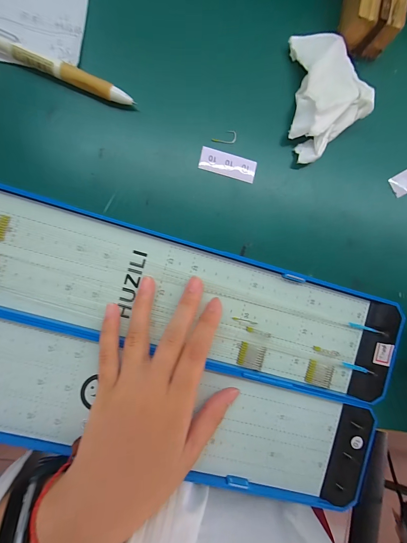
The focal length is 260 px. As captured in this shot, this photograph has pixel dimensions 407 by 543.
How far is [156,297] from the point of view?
203 millimetres

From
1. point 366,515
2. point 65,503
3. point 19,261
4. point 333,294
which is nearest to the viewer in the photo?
point 65,503

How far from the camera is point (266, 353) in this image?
0.214m

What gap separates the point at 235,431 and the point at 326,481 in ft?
0.298

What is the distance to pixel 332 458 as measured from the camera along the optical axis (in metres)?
0.219

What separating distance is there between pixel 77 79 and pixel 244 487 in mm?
336

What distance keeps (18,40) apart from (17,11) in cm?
2.5

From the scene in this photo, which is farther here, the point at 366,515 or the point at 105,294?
the point at 366,515

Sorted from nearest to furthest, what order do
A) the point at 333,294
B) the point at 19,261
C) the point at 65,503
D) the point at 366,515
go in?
the point at 65,503 < the point at 19,261 < the point at 333,294 < the point at 366,515

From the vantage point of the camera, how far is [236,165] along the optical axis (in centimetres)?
21.4

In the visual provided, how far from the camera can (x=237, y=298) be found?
21.2 cm

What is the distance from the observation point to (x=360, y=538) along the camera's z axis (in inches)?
14.06

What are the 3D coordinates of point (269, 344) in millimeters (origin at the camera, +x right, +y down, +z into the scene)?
(54, 60, 214)

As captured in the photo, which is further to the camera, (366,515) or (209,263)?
(366,515)

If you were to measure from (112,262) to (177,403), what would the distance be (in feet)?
0.367

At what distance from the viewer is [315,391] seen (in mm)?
217

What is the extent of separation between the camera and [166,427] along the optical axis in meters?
0.164

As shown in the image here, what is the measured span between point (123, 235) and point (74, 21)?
0.166 meters

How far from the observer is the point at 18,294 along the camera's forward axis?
0.192 meters

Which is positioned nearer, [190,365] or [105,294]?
[190,365]

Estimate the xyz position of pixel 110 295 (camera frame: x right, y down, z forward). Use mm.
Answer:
(-71, 19, 200)

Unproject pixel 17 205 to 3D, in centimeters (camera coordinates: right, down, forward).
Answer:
(-13.7, -4.8, 19.2)

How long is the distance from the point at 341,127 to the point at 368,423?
245mm
